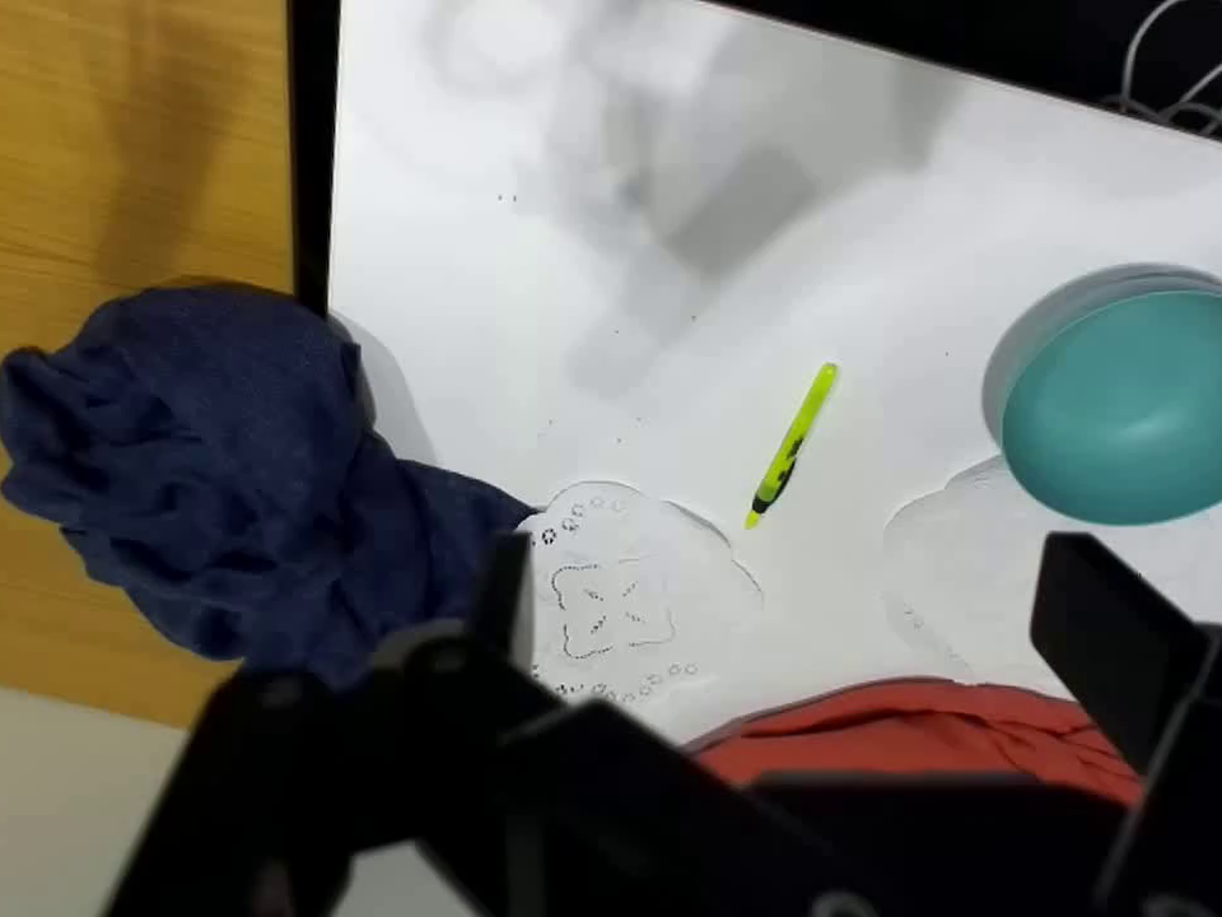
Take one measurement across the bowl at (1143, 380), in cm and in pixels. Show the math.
Real span: about 17.1 cm
Edge pixels: (1088, 277), (1203, 507)
Span in pixels = sqrt((1203 - 1088)^2 + (507 - 277)^2) = 257 px
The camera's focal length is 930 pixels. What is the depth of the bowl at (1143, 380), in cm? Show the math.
Distance = focal length * real span / span in pixels = 930 * 17.1 / 257 = 61.9 cm
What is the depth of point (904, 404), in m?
0.668
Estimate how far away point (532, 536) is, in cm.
76.1
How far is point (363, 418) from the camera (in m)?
0.745
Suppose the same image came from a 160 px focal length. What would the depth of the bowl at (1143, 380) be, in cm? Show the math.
Distance = focal length * real span / span in pixels = 160 * 17.1 / 257 = 10.6 cm
